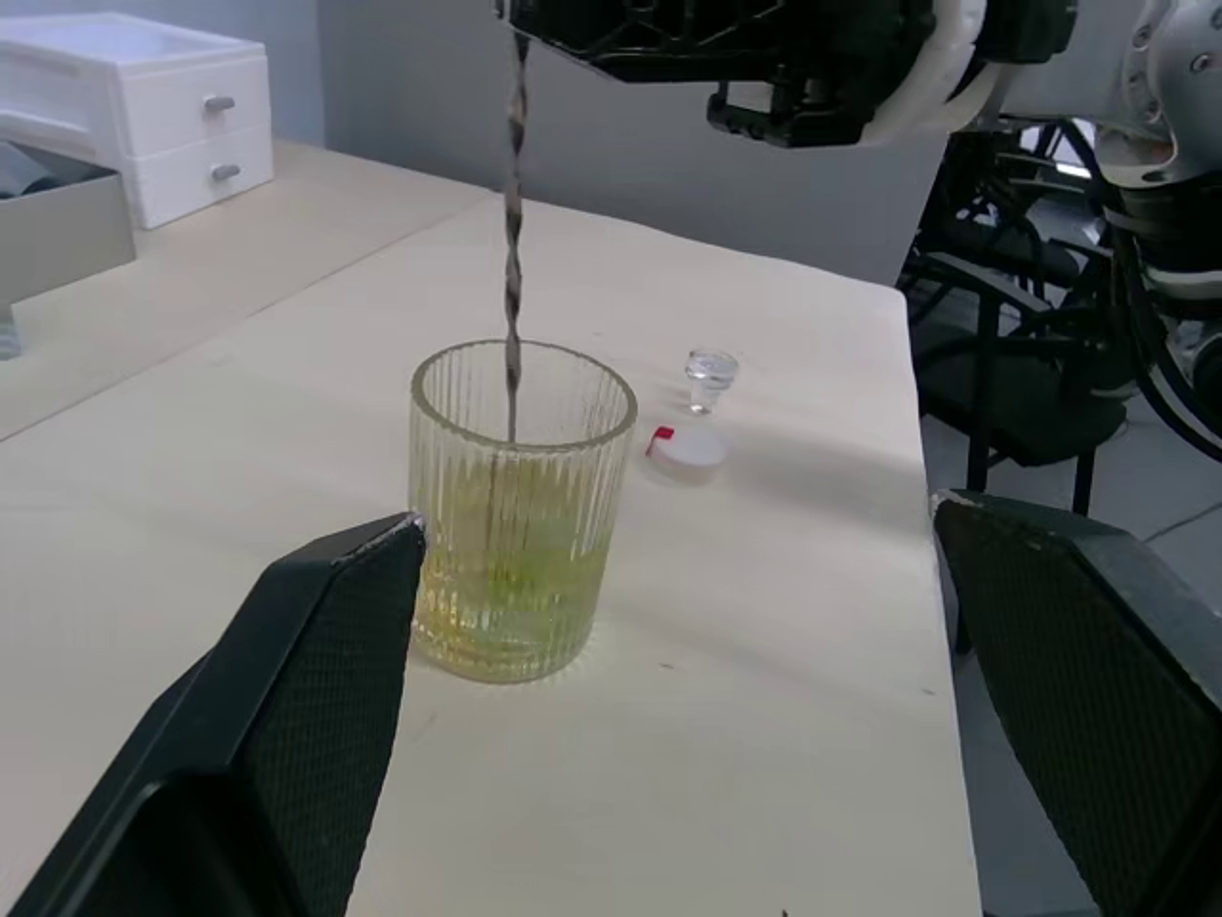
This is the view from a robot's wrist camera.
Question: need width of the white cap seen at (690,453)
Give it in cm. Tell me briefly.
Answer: My estimate is 4.1cm.

